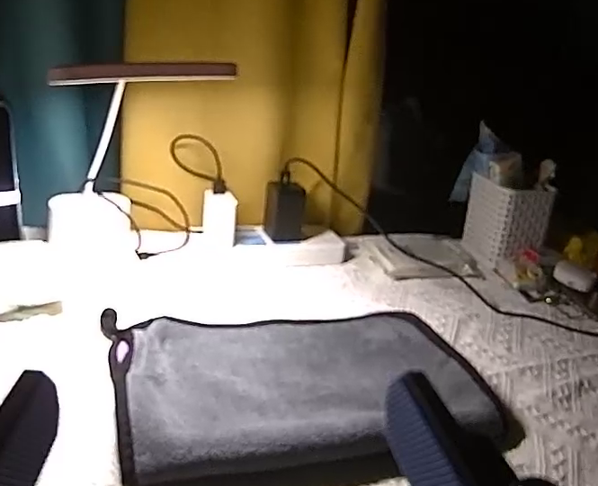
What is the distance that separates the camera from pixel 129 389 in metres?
0.374

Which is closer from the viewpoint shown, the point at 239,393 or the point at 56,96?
the point at 239,393

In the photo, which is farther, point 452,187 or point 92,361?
point 452,187

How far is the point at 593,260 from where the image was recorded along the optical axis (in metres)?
0.718

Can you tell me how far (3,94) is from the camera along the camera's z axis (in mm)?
551

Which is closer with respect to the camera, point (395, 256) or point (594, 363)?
point (594, 363)

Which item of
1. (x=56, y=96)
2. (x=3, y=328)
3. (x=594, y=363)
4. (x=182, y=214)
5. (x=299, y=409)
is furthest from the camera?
(x=182, y=214)

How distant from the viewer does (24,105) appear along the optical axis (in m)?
0.562

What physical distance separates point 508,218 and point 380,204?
0.185 meters

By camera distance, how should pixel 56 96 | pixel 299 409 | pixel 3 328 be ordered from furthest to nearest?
pixel 56 96 > pixel 3 328 > pixel 299 409

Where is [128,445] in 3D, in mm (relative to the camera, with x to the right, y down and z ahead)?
(-107, 132, 328)

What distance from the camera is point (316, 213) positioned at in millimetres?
737

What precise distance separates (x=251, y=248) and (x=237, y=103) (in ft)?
0.565

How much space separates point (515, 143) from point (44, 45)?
2.185ft

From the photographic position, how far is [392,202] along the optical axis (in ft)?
2.585

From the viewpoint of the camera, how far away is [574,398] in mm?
467

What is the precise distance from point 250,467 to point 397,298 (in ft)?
1.095

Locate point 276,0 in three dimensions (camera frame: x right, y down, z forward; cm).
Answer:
(-1.9, -27.3, 58.1)

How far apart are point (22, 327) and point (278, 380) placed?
0.237 metres

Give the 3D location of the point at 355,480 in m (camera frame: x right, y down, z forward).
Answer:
(0.043, 0.163, 0.357)

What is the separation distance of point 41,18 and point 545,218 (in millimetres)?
691

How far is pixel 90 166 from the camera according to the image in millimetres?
617

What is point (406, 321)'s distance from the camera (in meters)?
0.543
